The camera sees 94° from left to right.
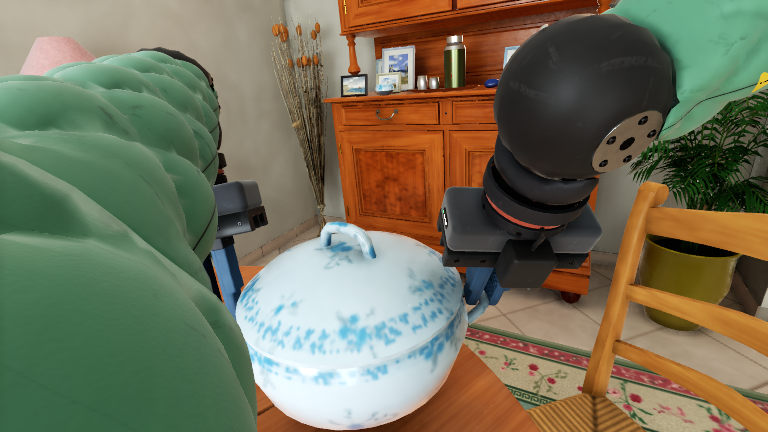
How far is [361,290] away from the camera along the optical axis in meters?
0.291

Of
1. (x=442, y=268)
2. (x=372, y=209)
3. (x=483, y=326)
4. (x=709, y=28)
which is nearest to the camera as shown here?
(x=709, y=28)

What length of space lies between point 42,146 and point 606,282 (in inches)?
86.47

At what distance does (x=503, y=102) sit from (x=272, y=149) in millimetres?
2418

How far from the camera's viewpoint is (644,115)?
0.554 ft

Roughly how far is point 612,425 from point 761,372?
1125 mm

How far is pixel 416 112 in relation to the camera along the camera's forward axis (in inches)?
67.42

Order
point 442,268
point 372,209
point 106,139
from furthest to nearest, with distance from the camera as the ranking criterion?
point 372,209 → point 442,268 → point 106,139

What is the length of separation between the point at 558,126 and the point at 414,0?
1.763 meters

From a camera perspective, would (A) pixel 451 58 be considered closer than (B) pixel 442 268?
No

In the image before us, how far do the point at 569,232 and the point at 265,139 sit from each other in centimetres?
236.4

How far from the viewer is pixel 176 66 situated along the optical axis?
9.44 inches

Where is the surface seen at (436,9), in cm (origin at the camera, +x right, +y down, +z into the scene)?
(23.7, -93.1, 163.4)

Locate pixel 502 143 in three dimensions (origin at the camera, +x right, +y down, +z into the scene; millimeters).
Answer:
(79, -48, 242)

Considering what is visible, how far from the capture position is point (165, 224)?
7.3cm

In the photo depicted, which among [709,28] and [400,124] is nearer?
[709,28]

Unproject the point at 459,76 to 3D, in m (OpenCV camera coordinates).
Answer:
(0.349, -0.644, 1.674)

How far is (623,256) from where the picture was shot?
65.4cm

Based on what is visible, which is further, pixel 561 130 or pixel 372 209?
pixel 372 209

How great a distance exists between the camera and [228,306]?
0.352 meters

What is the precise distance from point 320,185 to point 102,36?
132.8 cm

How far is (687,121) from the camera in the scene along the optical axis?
0.186 meters

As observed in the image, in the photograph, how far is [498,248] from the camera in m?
0.269
